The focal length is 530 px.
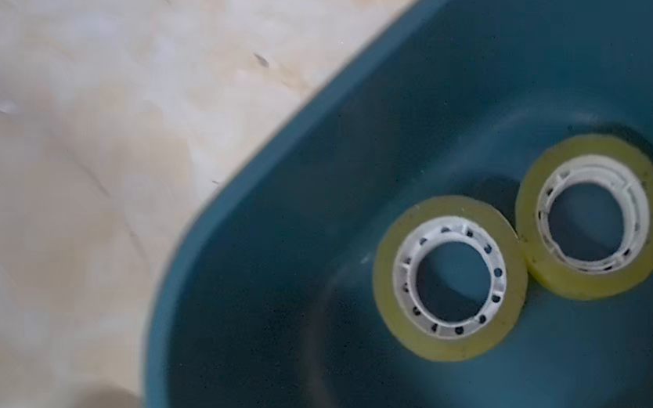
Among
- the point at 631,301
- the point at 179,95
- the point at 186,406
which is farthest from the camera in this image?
the point at 179,95

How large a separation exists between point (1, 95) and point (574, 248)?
8.93 inches

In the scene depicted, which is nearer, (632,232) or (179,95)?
(632,232)

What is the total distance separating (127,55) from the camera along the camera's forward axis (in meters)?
0.243

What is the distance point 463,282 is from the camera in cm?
17.5

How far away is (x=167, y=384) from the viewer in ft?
0.432

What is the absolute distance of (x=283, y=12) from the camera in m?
0.229

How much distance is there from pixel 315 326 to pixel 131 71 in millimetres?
123

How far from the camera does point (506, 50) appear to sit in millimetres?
150

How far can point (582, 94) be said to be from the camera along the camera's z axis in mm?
166

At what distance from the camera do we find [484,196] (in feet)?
0.590

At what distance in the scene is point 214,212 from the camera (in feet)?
0.447

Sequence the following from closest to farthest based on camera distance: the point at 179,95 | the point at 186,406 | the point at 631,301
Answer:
the point at 186,406 → the point at 631,301 → the point at 179,95

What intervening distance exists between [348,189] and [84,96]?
0.131 metres

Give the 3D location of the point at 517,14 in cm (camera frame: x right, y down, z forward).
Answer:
(5.2, -4.7, 14.0)

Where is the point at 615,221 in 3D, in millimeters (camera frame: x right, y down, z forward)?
(98, 4, 162)

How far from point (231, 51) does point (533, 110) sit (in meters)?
0.120

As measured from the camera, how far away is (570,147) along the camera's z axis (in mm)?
160

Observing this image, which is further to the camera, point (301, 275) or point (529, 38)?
point (301, 275)

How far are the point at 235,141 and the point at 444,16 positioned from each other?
10.8cm

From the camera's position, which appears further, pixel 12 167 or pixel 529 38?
pixel 12 167

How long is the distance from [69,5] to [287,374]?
17.0 centimetres

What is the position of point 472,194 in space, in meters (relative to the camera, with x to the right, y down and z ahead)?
(0.052, -0.003, 0.181)
